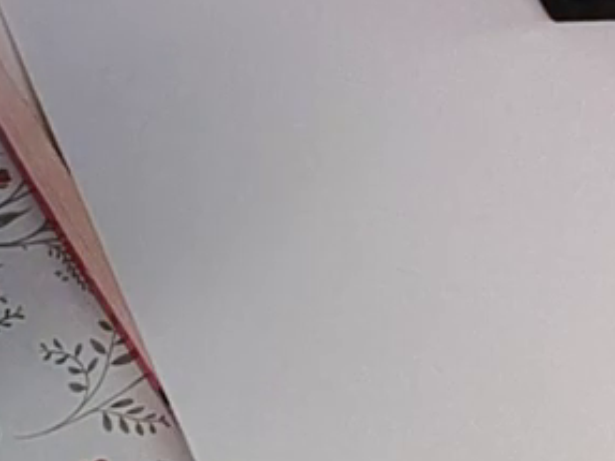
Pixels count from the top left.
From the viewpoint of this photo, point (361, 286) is 31 centimetres away.
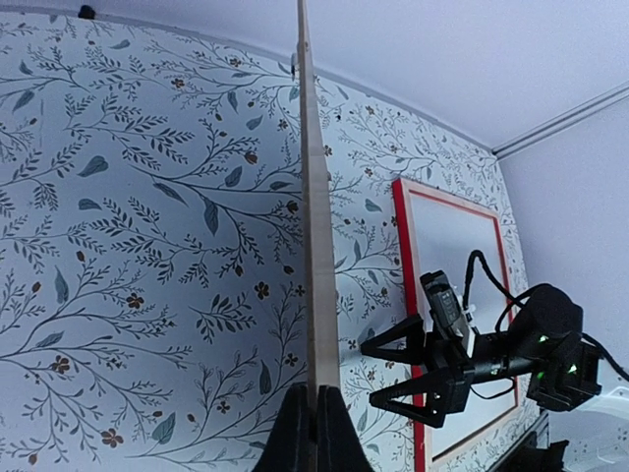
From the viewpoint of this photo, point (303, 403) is 8 centimetres away.
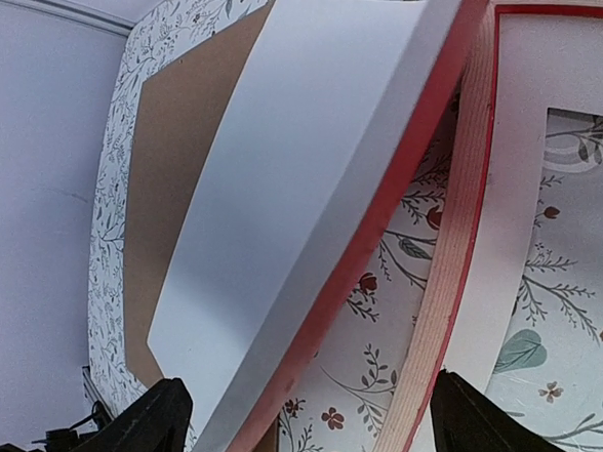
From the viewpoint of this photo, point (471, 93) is 14 centimetres away.
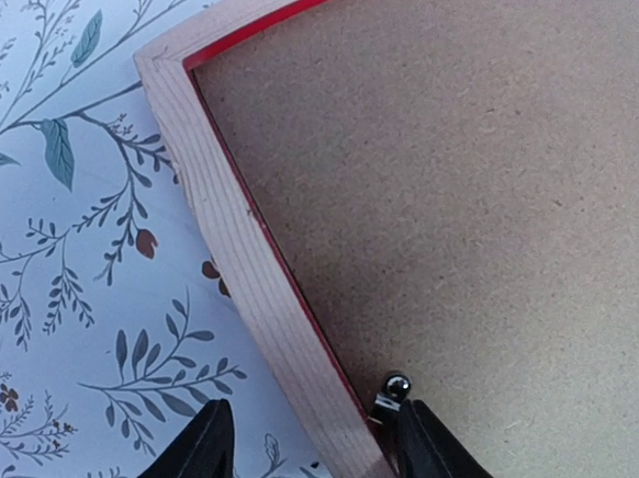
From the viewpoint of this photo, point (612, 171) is 10 centimetres away.
